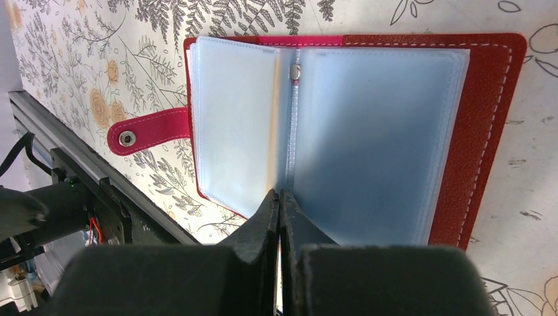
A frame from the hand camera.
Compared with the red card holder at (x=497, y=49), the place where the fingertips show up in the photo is lower.
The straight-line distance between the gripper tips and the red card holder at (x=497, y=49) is 106 millimeters.
